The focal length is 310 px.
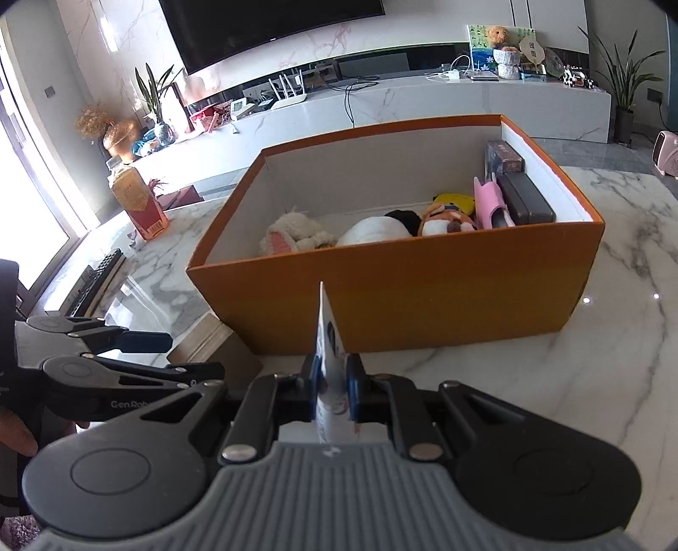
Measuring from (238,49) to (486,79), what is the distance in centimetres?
133.9

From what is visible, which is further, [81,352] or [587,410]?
[587,410]

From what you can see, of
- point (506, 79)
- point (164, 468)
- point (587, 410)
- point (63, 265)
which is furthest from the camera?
point (63, 265)

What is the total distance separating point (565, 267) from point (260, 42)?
1.83 m

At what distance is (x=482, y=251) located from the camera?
175mm

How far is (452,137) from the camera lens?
31.8cm

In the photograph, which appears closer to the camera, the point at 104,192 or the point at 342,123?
the point at 342,123

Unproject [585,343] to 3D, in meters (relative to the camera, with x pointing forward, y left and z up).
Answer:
(0.209, -0.219, -0.051)

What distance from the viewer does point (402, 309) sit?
0.22 metres

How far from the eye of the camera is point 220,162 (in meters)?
1.78

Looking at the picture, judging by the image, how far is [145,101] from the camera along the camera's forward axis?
1.57 meters

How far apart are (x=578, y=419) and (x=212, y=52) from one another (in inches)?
82.52

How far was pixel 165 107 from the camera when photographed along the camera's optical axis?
1.71m

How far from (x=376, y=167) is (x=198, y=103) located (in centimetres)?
202.2

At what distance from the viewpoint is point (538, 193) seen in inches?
9.45

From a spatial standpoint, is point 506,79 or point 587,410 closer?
point 587,410

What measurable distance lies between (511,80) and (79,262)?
288.3 cm

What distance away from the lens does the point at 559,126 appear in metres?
1.20

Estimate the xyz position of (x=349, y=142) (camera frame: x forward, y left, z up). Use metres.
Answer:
(0.341, -0.019, 0.165)

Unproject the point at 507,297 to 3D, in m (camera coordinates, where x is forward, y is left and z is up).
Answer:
(0.200, -0.122, -0.008)

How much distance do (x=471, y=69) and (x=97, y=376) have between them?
1896mm

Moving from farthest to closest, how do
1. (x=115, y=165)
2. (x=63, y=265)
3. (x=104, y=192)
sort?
1. (x=104, y=192)
2. (x=63, y=265)
3. (x=115, y=165)

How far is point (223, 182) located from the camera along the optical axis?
1738 mm
